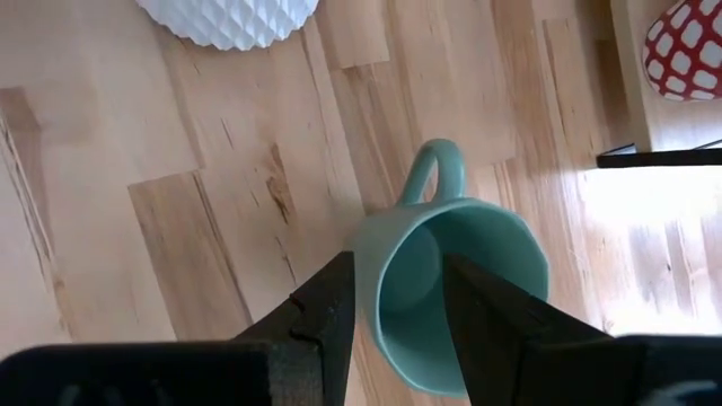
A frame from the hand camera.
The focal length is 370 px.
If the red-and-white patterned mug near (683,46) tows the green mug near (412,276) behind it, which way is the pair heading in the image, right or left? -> right
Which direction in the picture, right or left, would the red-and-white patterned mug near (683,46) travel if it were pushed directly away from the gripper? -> right
